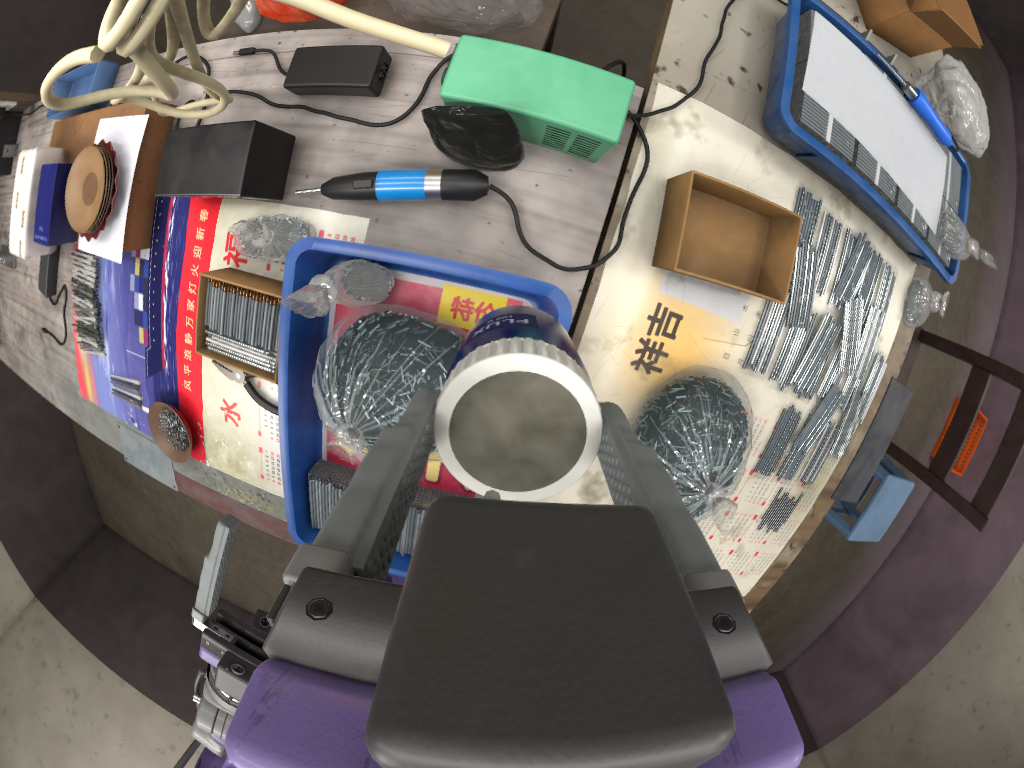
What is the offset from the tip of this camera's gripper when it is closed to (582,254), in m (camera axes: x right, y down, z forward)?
(0.067, -0.140, 0.195)

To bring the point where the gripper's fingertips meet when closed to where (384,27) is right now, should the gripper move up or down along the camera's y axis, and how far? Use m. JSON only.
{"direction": "up", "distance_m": 0.119}

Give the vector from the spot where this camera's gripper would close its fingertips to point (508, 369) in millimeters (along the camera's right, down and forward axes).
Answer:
(-4, -18, -29)

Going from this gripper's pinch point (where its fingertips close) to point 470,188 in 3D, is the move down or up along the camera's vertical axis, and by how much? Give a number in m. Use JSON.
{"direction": "up", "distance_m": 0.187}

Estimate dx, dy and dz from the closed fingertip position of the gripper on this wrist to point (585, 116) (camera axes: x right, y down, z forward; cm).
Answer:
(5.3, -21.6, 7.4)

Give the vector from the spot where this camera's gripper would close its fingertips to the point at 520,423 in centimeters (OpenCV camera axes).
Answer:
(0.1, 0.2, -2.1)

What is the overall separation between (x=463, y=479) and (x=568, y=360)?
2.57 inches

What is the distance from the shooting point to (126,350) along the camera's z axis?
39.2 centimetres

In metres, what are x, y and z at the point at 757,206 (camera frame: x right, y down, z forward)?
(0.249, -0.180, 0.310)

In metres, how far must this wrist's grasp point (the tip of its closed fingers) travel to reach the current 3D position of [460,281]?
0.24

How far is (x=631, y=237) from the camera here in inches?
14.02

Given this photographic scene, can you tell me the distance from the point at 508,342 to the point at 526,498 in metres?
0.07

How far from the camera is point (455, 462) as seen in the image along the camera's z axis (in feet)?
0.51

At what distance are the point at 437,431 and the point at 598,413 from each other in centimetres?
6.3

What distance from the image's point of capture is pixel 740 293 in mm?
373

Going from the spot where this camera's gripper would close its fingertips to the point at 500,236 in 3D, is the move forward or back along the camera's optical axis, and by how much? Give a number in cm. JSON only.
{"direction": "forward", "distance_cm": 19.0}

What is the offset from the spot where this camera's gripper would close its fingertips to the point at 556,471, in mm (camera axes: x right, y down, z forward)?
(16, 23, -13)

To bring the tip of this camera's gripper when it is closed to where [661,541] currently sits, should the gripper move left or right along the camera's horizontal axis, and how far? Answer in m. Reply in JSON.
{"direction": "right", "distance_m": 0.016}

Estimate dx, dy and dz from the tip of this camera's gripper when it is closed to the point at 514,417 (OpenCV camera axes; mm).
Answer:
(-2, 0, -22)

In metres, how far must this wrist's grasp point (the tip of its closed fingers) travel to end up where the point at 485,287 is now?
0.23
